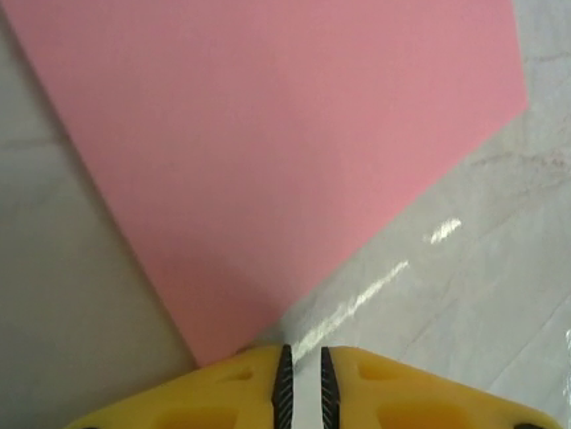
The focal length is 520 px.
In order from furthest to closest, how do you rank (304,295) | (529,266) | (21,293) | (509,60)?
(529,266), (509,60), (304,295), (21,293)

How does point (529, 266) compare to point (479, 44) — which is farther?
point (529, 266)

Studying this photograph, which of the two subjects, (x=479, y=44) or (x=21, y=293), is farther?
(x=479, y=44)

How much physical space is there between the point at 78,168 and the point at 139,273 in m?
0.02

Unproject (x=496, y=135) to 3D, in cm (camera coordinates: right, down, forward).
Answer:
(5.0, -1.9, 12.0)

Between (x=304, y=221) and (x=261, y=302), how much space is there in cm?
1.6

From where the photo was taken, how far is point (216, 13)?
71 millimetres

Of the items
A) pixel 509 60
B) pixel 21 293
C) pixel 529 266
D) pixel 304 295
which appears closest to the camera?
pixel 21 293

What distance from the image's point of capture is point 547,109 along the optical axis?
132mm

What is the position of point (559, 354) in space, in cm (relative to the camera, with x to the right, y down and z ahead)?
(9.3, 4.7, 17.5)

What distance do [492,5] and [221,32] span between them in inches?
2.62

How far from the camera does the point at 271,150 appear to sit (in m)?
0.08

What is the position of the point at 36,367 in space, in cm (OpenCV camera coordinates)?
(-3.2, 2.0, 7.0)

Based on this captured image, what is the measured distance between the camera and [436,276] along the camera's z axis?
0.392 ft

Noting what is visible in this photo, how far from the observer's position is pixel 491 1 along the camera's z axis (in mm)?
106

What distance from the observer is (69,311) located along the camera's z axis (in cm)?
7.0

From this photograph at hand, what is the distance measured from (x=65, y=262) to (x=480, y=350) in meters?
0.11

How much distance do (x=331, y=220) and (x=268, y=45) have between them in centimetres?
3.3

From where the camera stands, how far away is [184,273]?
0.260 ft

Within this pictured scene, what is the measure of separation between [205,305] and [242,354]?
0.01 m

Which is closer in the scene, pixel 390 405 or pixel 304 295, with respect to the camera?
pixel 390 405

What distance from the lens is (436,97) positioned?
0.344 feet

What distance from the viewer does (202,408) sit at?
71 millimetres
